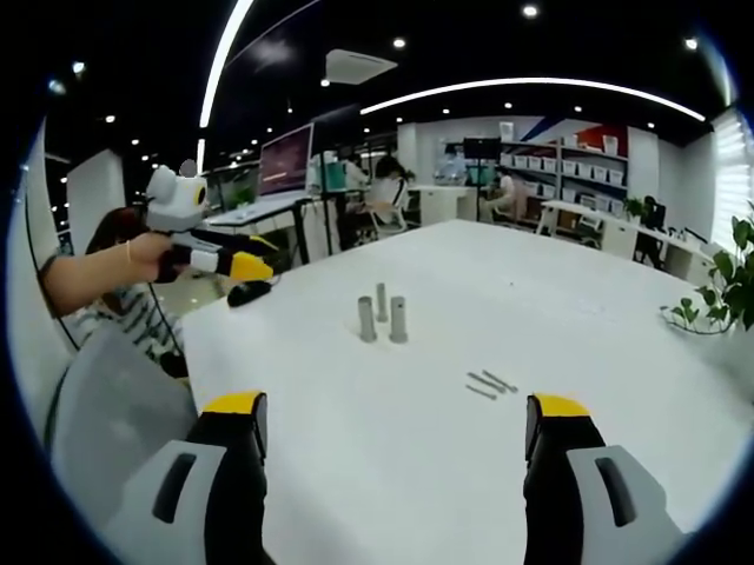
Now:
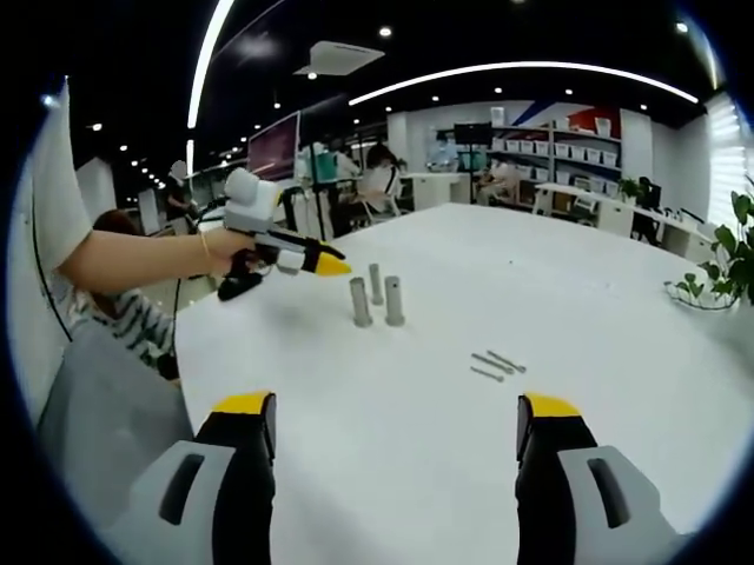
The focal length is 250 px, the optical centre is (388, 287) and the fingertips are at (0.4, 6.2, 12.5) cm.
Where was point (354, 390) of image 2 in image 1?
[356, 401]
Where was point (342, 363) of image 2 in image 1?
[346, 375]
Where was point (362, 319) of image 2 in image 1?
[367, 335]
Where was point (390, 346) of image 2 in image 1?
[393, 362]
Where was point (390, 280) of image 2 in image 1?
[396, 300]
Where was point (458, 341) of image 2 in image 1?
[458, 358]
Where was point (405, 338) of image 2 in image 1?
[408, 354]
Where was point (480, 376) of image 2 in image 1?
[475, 394]
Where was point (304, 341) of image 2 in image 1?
[309, 353]
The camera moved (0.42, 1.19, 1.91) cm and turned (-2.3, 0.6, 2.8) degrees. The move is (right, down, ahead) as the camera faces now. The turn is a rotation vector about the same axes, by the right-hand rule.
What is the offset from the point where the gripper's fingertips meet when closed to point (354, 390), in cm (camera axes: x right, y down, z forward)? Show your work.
Same point in image 1: (356, 401)
Lens distortion: small
Without the rotation = (356, 401) rotated by (2.3, -0.6, -2.8) degrees = (359, 391)
Shift in x = 359 − 354 = 5 px, too small to triangulate
Depth ≈ 23.8 cm
Right of the camera ≈ -3.5 cm
Down from the camera ≈ 10.4 cm
Offset = (right, down, depth) − fingertips = (-3.5, 10.4, 23.8) − (0.4, 6.2, 12.5) = (-3.9, 4.2, 11.3) cm
Would the fingertips close on that exact spot? no
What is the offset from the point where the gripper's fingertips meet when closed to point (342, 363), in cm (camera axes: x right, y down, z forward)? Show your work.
Same point in image 1: (346, 375)
Lens distortion: small
Without the rotation = (346, 375) rotated by (2.3, -0.6, -2.8) degrees = (348, 366)
Shift in x = 348 − 342 = 6 px, too small to triangulate
Depth ≈ 27.5 cm
Right of the camera ≈ -5.3 cm
Down from the camera ≈ 8.7 cm
Offset = (right, down, depth) − fingertips = (-5.3, 8.7, 27.5) − (0.4, 6.2, 12.5) = (-5.7, 2.5, 15.0) cm
Would the fingertips close on that exact spot? no
